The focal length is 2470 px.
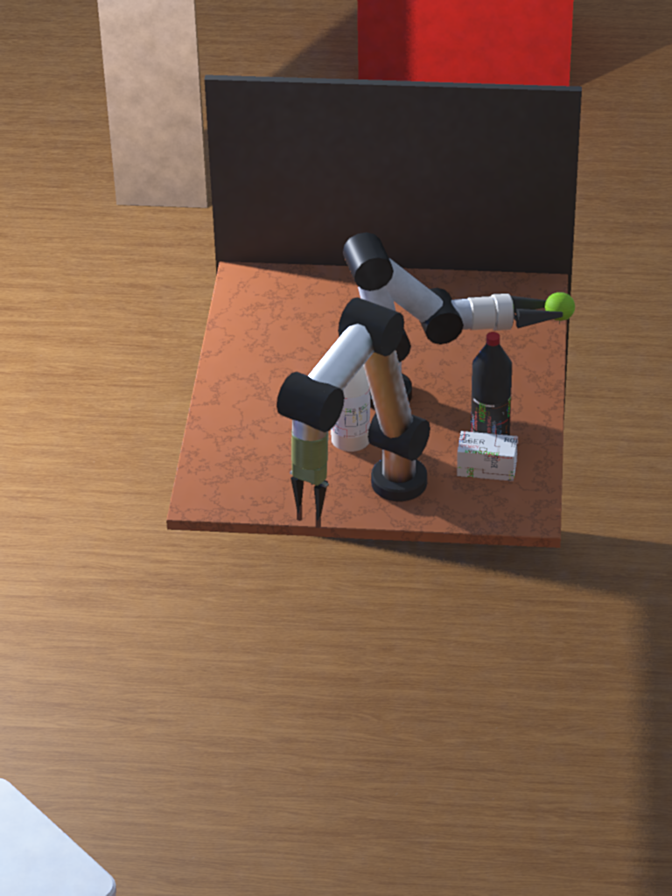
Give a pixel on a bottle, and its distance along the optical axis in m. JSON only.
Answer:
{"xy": [491, 388], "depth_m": 5.388}

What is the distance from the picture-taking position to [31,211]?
25.506ft

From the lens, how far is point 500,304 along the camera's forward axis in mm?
5588

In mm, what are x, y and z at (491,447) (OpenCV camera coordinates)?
(341, -1, 5434)

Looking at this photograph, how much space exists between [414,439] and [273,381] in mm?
546

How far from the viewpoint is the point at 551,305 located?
5624mm

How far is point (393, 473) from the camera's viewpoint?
17.691 feet

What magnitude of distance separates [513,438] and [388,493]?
307 mm

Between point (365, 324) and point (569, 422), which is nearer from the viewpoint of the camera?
point (365, 324)

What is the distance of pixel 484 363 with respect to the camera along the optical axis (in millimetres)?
5365

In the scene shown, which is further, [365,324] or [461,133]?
[461,133]

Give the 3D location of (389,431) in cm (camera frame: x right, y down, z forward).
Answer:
(11.5, -3.5, 529.8)

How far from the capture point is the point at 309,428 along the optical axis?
16.227 ft

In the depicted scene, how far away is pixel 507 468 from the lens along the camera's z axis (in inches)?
213.96

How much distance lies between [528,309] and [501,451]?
421 mm

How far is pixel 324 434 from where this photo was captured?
195.70 inches

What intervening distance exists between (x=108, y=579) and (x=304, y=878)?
1.139 metres

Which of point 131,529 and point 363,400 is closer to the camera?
point 363,400
